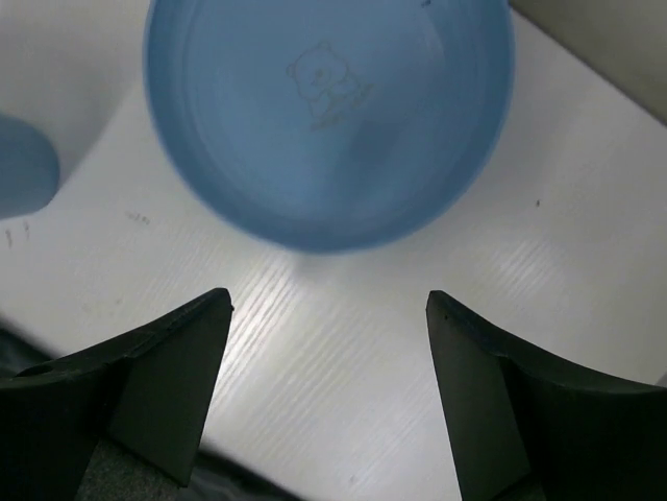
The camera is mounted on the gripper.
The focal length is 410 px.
The surface at [65, 469] is at a depth of 6.6 cm.
From the viewpoint of this photo, the surface at [370, 281] is 25.9 cm away.
Comparing the surface at [327, 221] with the surface at [97, 434], the object at greater depth is the surface at [327, 221].
The surface at [541, 222] lies at roughly 25.1 cm from the camera.
The camera is separated from the surface at [447, 85] by 23.4 cm.
